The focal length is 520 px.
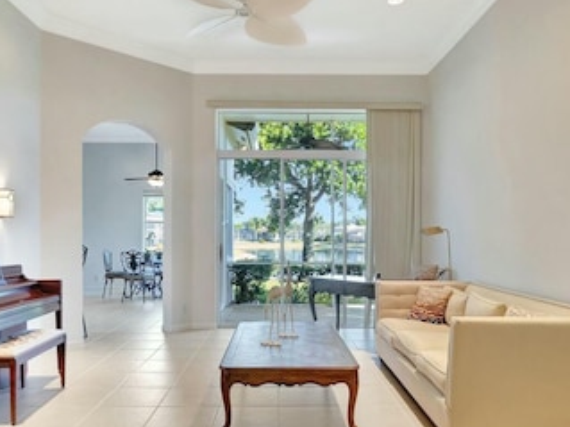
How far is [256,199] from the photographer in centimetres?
720

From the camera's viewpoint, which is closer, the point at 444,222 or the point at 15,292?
the point at 15,292

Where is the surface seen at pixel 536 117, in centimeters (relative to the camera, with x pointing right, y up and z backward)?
(191, 72, -399)

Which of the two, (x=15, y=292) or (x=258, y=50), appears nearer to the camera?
(x=15, y=292)

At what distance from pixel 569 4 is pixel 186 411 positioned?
3.83 m

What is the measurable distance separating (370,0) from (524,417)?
4040 millimetres

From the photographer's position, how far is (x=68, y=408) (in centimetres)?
363

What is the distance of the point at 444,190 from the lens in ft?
20.6

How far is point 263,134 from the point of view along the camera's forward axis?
23.5 feet

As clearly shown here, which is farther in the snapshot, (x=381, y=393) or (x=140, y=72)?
(x=140, y=72)

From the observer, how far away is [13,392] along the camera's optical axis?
3.29 metres

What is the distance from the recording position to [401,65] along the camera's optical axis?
694 centimetres

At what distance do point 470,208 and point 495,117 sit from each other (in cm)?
102

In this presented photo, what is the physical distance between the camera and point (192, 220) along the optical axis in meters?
6.75

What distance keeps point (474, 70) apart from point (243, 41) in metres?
2.61

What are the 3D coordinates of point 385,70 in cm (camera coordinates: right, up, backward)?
(131, 185, -696)

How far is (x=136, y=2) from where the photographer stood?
5.28m

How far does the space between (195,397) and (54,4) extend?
13.6ft

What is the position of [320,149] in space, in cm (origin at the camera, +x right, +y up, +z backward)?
(49, 85, -712)

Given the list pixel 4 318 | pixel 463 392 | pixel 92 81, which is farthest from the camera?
pixel 92 81

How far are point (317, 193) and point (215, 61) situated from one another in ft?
7.12

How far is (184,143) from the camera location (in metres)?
6.77

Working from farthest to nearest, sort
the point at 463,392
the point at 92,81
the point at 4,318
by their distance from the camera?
the point at 92,81 > the point at 4,318 > the point at 463,392
